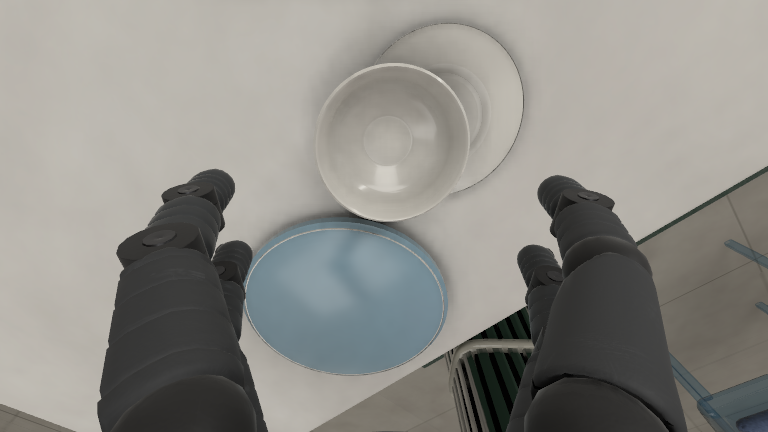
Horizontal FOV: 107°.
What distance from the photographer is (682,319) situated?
1414mm

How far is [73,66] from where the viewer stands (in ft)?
0.796

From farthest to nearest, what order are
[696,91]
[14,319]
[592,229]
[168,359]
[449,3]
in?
[14,319] → [696,91] → [449,3] → [592,229] → [168,359]

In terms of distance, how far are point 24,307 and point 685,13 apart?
767mm

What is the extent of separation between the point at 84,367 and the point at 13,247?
0.216m

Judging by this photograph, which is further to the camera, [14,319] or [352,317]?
[14,319]

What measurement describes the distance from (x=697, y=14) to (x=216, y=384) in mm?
371

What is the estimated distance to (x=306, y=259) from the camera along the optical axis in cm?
31.3

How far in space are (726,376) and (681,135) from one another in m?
2.347

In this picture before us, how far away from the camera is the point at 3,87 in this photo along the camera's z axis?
0.251m

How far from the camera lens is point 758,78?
244mm

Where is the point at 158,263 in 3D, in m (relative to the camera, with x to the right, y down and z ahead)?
(-0.050, 0.010, 0.064)

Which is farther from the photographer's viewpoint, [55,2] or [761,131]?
[761,131]

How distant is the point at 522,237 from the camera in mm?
319

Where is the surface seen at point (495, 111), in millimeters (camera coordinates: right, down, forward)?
(97, -91, 250)

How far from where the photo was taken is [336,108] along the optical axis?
0.710 ft

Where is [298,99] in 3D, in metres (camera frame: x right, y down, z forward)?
(-0.075, -0.103, 0.254)

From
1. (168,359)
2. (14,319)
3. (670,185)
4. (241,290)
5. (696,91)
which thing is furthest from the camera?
(14,319)

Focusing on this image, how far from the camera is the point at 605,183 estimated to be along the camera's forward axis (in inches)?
11.37

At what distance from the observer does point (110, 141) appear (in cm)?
27.2

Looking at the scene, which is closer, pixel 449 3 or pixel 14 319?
pixel 449 3

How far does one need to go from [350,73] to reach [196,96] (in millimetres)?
138

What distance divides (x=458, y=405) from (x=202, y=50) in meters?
0.800
